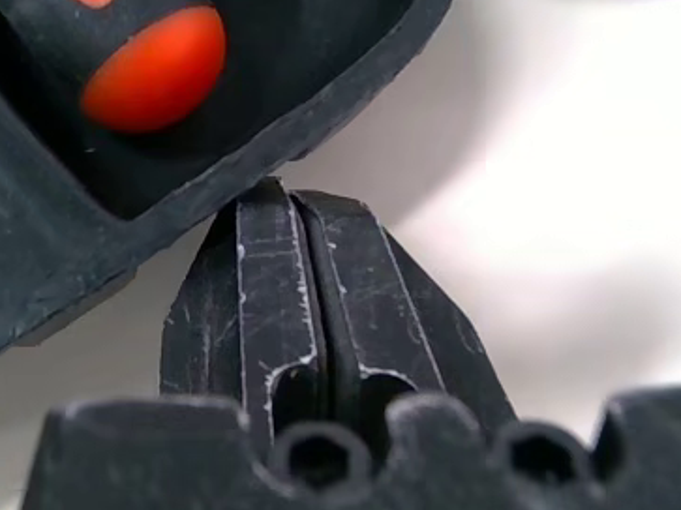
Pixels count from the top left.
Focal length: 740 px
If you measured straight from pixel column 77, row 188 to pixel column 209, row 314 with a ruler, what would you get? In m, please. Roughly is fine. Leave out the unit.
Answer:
0.04
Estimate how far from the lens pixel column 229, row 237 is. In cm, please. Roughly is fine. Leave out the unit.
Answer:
8
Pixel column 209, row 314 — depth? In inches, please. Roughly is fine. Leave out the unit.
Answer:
3
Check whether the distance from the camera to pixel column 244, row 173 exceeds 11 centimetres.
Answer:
No.
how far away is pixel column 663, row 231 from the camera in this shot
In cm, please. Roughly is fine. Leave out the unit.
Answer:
14
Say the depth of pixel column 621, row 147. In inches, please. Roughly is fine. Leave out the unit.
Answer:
6
